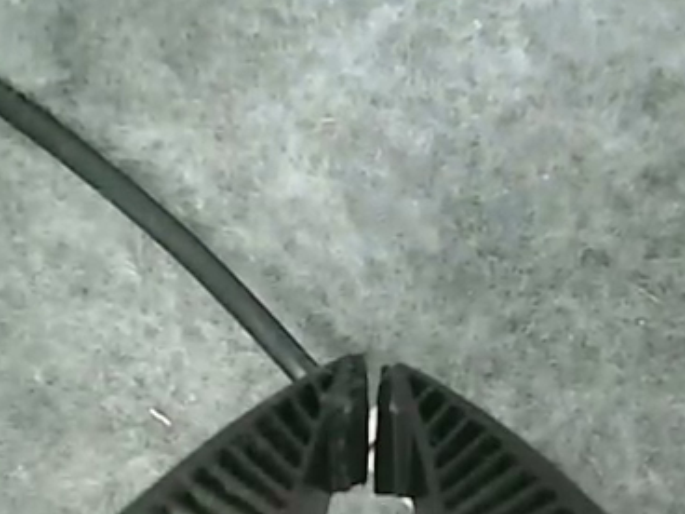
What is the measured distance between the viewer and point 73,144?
14.9 cm

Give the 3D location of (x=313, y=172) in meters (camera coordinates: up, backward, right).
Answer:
(0.015, -0.149, -0.005)

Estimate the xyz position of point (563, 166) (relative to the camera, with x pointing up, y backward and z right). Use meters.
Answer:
(0.016, -0.146, 0.039)

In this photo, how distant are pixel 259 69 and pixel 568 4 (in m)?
0.055

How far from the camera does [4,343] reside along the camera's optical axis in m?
0.156

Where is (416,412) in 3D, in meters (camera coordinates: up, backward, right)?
(-0.022, -0.117, 0.010)

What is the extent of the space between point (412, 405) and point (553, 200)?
5.0 cm

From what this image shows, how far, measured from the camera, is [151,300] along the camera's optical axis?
0.154m

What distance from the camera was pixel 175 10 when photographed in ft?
0.486

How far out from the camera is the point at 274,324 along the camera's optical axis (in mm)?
149

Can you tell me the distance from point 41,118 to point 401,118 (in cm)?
6.1

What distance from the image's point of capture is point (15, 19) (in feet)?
0.493

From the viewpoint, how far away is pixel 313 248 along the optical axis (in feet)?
0.495

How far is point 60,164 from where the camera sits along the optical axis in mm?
153

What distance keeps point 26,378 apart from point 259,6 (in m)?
0.077

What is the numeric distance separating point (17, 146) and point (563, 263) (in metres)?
0.097

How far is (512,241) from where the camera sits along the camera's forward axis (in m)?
0.148
